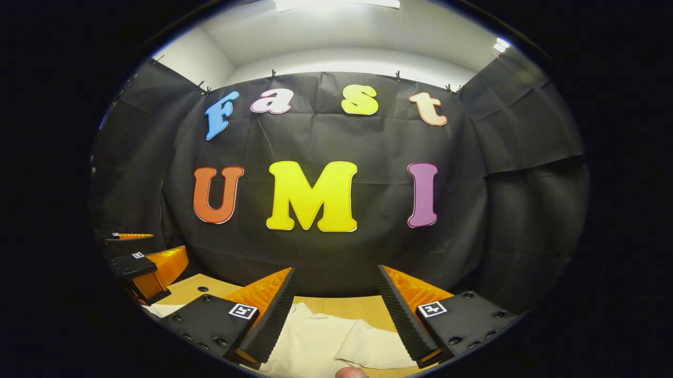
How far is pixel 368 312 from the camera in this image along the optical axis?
0.46 meters

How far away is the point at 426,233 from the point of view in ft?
2.13

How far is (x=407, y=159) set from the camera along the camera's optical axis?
0.70 meters

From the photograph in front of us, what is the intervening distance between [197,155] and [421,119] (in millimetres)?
1246

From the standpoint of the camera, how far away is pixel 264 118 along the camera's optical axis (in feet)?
2.31

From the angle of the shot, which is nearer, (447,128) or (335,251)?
(335,251)

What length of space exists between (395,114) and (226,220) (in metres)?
1.01

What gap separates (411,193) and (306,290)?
642mm

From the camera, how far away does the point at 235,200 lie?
64.9 centimetres

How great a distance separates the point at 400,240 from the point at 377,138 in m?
0.52

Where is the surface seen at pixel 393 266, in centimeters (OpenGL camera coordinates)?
(23.6, -35.1, -62.7)

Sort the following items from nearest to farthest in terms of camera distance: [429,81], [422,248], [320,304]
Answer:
1. [320,304]
2. [422,248]
3. [429,81]

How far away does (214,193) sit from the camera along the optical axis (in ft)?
2.14

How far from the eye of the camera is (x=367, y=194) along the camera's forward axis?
667 millimetres

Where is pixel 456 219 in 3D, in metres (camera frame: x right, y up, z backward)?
(0.570, -0.143, -0.661)

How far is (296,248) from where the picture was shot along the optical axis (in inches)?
24.72

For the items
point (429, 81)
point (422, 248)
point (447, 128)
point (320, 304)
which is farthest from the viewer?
point (429, 81)

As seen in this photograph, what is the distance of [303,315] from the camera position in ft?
1.37

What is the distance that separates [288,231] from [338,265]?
25.3 centimetres

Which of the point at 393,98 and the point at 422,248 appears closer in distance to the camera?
the point at 422,248

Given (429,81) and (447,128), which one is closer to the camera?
(447,128)

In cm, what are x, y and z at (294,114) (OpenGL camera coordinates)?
(-20.9, 44.1, -73.2)

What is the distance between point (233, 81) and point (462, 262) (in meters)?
1.78
